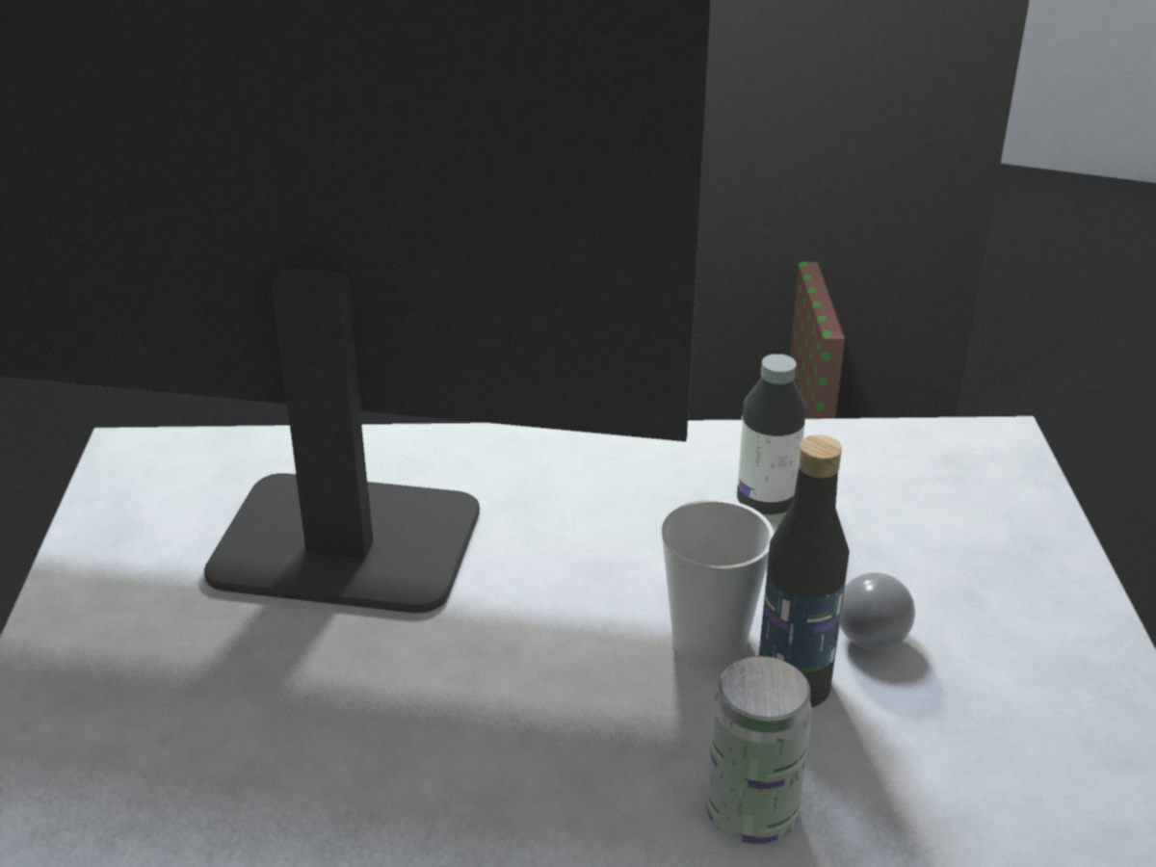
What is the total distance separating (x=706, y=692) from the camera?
1.16m

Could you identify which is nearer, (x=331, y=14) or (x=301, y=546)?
(x=331, y=14)

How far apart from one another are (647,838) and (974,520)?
19.36 inches

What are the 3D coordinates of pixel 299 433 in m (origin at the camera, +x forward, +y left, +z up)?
(1.216, 0.234, 0.000)

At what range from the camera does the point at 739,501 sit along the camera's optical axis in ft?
4.49

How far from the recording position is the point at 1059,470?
4.636 feet

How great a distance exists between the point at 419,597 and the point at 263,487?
0.23 m

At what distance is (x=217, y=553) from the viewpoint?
1.29 m

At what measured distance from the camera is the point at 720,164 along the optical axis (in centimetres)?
255.1

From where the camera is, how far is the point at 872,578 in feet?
3.86

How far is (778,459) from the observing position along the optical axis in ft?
4.32

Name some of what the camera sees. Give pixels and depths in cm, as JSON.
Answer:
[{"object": "cup", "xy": [714, 591], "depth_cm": 112.5}, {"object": "bottle", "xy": [771, 438], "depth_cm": 130.5}]

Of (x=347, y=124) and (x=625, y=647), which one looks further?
(x=625, y=647)

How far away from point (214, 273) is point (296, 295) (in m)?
0.08

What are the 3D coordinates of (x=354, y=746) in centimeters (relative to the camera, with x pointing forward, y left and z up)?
(110.8, 17.0, -23.9)

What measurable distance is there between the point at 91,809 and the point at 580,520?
498 millimetres

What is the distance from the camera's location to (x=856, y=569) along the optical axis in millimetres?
1286

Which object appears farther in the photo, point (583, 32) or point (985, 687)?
point (985, 687)
